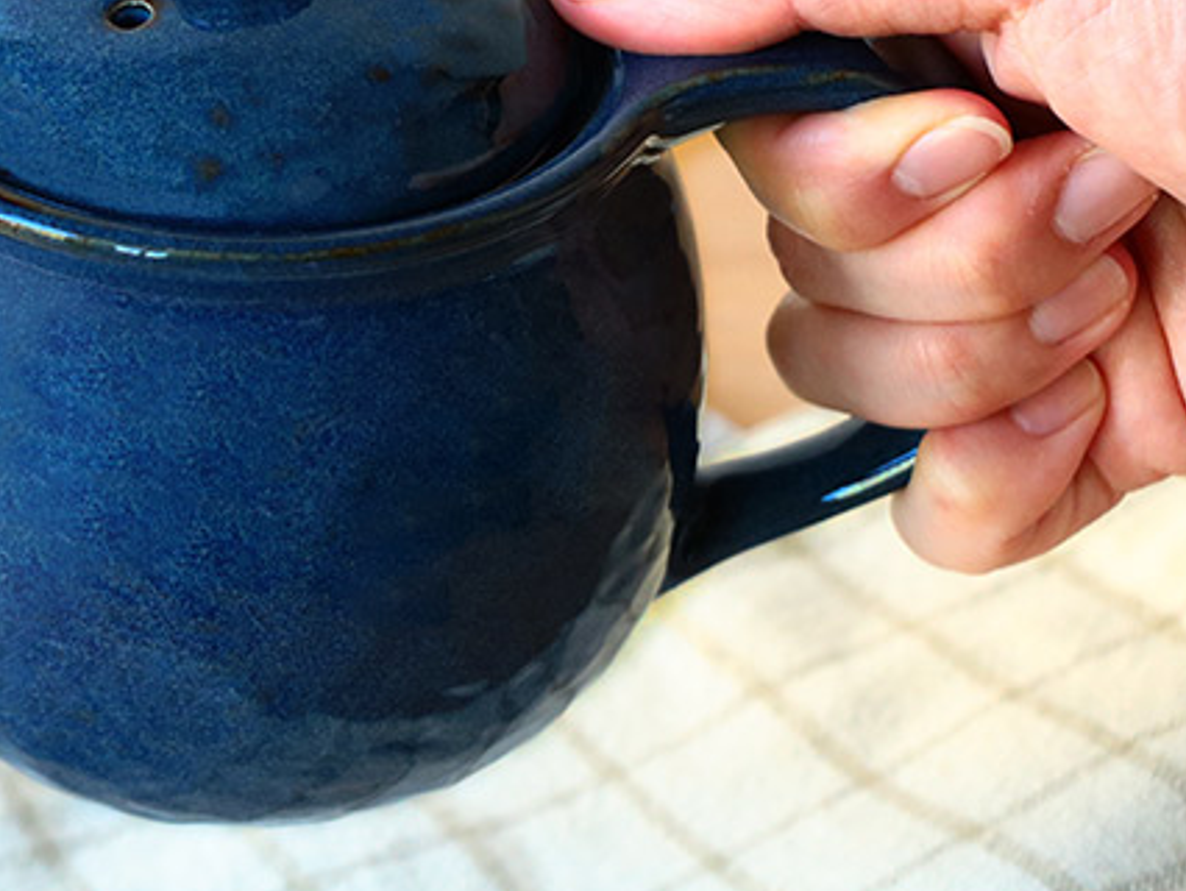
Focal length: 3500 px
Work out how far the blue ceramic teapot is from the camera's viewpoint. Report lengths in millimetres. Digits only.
372
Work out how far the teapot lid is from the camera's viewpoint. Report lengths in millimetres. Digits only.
383
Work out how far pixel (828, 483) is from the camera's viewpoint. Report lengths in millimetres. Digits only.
433
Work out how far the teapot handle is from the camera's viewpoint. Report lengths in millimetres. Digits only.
438
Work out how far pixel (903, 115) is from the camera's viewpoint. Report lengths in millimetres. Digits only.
396
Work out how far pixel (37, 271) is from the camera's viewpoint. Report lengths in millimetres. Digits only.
377
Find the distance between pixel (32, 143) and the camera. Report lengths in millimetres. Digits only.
380
